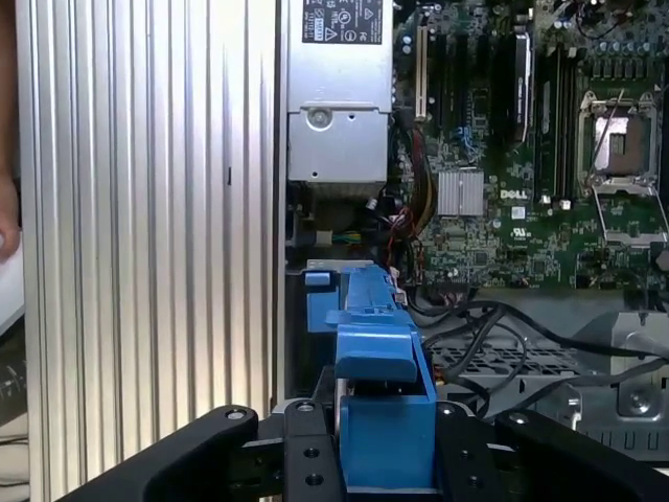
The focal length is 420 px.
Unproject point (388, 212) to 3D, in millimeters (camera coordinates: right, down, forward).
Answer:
(51, -41, 390)

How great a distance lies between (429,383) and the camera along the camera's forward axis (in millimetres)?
110

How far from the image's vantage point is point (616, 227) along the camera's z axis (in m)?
0.409

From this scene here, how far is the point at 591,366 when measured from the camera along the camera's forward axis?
349 millimetres

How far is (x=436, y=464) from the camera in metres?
0.098

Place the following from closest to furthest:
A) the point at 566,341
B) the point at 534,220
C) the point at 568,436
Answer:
the point at 568,436
the point at 566,341
the point at 534,220

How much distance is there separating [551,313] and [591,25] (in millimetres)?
284

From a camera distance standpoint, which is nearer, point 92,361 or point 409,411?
point 409,411

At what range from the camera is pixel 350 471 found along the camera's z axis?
10.2cm

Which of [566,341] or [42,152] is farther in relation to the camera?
[42,152]

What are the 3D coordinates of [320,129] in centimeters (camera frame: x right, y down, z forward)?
(-0.8, -8.0, 26.0)

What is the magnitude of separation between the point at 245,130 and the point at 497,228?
0.887 feet

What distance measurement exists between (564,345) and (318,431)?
1.292ft

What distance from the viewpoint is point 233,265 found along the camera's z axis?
16.60 inches

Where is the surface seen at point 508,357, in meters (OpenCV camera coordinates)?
(0.164, 0.094, 0.386)

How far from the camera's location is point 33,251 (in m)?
0.417

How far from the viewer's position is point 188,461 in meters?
0.091

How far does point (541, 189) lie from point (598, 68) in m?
0.132

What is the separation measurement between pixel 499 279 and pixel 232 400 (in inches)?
11.64

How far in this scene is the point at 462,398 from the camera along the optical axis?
33.2cm

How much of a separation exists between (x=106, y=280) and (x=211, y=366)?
137mm

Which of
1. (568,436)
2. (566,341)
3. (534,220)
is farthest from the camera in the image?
(534,220)

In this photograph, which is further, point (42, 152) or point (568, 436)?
point (42, 152)
